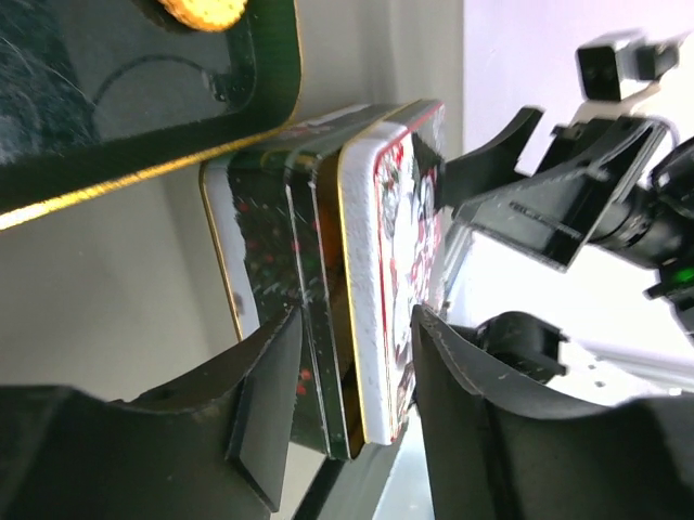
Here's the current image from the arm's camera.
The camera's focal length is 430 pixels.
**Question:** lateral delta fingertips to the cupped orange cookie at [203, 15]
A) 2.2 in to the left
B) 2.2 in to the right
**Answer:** A)

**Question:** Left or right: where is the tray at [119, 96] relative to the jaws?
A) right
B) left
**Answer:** B)

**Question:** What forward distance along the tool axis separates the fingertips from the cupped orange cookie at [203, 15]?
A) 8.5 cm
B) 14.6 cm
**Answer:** A)

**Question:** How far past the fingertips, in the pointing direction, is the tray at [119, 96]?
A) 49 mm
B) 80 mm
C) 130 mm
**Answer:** A)

